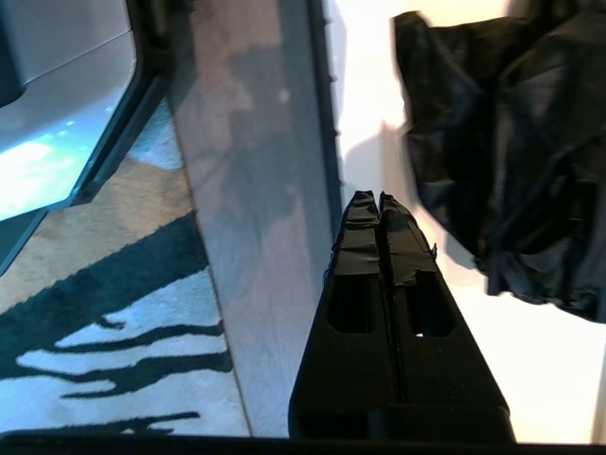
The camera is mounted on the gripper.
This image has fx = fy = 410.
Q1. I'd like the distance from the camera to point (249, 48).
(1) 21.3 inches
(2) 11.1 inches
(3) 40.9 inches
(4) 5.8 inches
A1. 1

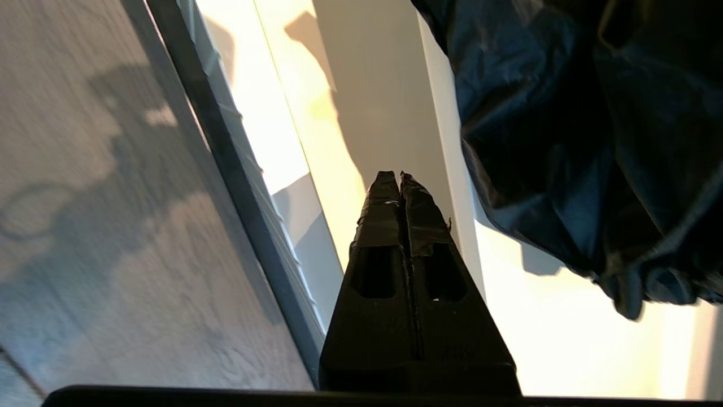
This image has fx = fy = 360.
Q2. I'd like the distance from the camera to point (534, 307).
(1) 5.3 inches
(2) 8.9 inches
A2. 2

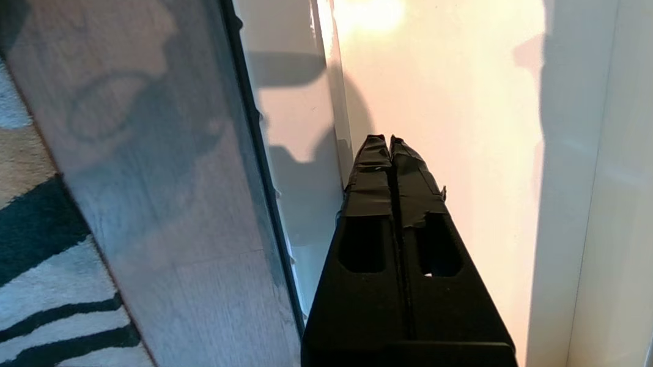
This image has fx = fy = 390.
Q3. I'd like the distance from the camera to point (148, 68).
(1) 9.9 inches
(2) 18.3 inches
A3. 2

